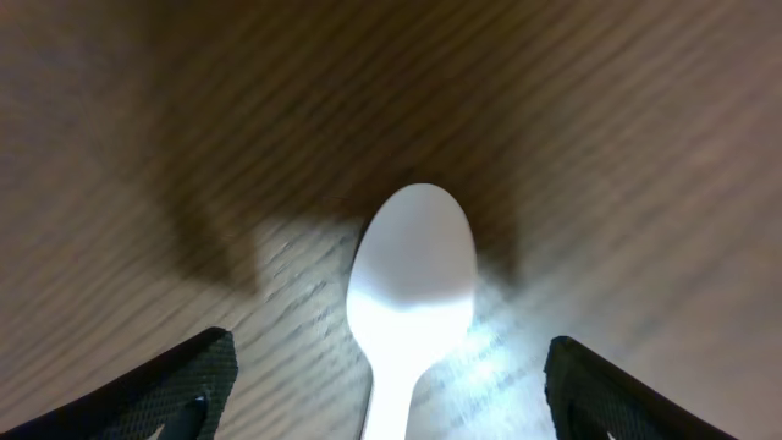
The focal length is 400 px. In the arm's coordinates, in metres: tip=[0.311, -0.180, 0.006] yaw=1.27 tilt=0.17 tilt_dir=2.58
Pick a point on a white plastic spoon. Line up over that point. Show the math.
White plastic spoon: at (411, 287)
Where the gripper would land: (384, 329)
Error right in the picture ≈ 0.007 m
Error up in the picture ≈ 0.014 m
Picture right, in the arm's axes = (cos(yaw), sin(yaw)) = (cos(1.27), sin(1.27)) = (0.296, 0.955)
Picture up, in the arm's axes = (-sin(yaw), cos(yaw)) = (-0.955, 0.296)
Move = error right × picture right + error up × picture up = 0.007 × (0.296, 0.955) + 0.014 × (-0.955, 0.296) = (-0.011, 0.011) m
Goal = tip + move = (0.311, -0.180) + (-0.011, 0.011) = (0.300, -0.169) m
Length of the move = √((-0.011)² + 0.011²) = 0.016 m
Lined up before the move (within 0.02 m)? 0.016 < 0.02, so yes
